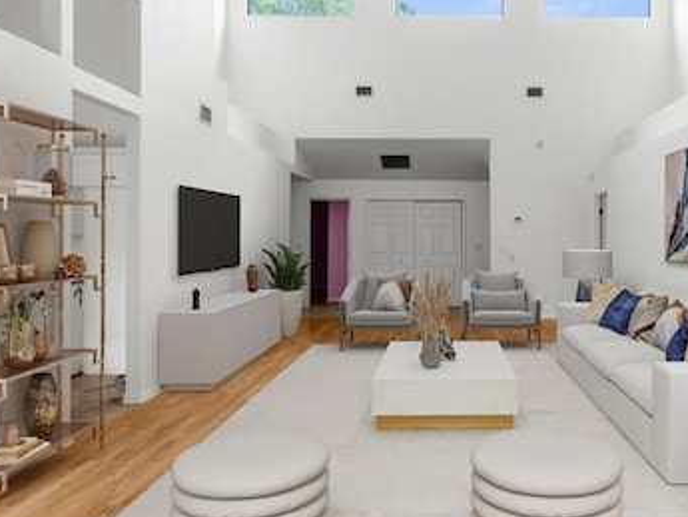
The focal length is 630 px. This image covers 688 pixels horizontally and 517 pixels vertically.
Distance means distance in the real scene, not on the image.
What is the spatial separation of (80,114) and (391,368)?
339cm

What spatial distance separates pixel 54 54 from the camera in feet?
14.1

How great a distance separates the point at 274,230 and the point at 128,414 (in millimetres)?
4537

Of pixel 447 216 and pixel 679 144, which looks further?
pixel 447 216

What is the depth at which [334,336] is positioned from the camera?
8458 millimetres

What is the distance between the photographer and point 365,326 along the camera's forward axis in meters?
7.42

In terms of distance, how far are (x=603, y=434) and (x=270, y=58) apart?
24.6 feet

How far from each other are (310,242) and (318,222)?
98 cm

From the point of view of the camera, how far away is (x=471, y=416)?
430 cm

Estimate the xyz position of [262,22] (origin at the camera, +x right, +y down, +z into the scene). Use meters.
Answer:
(-1.16, -3.49, 9.58)

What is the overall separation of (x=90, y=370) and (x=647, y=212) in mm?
5975

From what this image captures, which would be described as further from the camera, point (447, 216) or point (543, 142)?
point (447, 216)

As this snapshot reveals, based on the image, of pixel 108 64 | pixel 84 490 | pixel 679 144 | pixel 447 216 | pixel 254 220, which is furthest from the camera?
pixel 447 216

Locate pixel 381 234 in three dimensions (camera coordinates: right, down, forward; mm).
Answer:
(738, -445, 11622)

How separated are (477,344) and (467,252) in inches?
243

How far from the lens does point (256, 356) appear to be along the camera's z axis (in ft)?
22.9

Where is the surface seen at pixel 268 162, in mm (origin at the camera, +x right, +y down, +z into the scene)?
(-983, -1320, 8927)

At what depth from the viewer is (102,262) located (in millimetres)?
4342

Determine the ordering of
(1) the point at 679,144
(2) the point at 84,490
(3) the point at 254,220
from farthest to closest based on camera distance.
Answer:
(3) the point at 254,220
(1) the point at 679,144
(2) the point at 84,490

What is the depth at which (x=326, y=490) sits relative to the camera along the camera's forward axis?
2654 mm

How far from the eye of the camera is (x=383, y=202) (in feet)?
38.0

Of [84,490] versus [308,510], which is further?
[84,490]

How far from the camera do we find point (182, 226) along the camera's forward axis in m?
6.17
